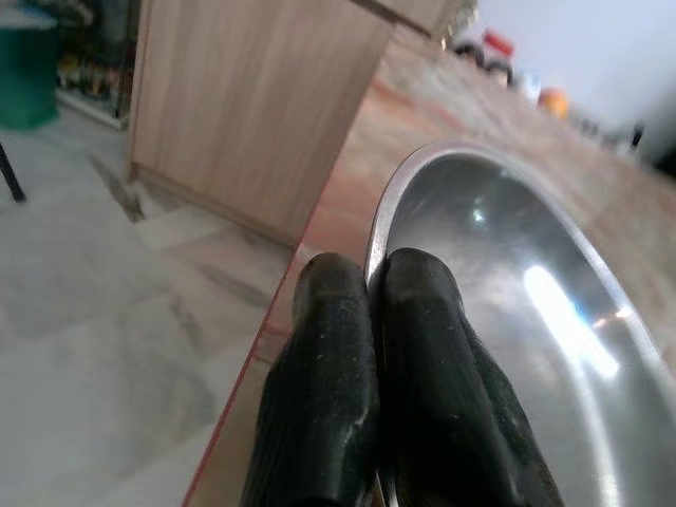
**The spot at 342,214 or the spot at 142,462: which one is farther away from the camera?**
the spot at 142,462

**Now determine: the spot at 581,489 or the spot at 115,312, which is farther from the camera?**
the spot at 115,312

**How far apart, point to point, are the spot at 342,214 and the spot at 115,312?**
82.7 centimeters

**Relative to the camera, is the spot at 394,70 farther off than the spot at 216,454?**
yep

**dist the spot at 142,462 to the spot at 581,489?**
81.5 centimeters

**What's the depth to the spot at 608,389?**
19.3 centimeters

